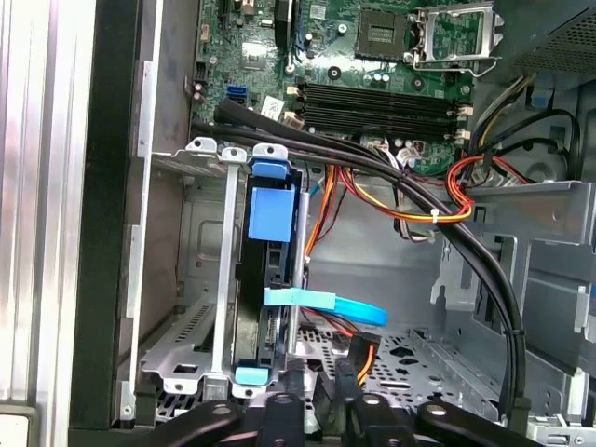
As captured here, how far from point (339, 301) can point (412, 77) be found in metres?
0.238

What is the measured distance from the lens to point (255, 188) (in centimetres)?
18.5

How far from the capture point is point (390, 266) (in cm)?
35.4

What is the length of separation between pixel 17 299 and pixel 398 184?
0.358 meters

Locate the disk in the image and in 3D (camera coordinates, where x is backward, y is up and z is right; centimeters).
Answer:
(269,279), at (-19.3, -2.7, -1.5)

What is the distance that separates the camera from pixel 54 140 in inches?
13.10

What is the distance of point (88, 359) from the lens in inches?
6.64

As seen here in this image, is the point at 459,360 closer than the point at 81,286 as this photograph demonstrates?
No

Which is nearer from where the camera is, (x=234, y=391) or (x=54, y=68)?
(x=234, y=391)

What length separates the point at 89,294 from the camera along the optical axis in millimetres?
167

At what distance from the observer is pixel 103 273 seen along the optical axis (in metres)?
0.167

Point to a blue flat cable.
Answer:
(326, 306)

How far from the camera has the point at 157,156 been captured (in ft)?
0.624

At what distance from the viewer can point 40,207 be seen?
1.102ft

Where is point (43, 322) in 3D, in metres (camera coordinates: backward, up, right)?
(-0.343, -0.090, -0.240)

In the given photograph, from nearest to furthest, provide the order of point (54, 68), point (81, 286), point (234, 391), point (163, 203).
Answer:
1. point (81, 286)
2. point (234, 391)
3. point (163, 203)
4. point (54, 68)

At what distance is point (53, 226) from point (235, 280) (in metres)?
0.242

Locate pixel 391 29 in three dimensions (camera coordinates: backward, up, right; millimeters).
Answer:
(-323, 175, 83)

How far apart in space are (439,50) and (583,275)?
0.737 feet
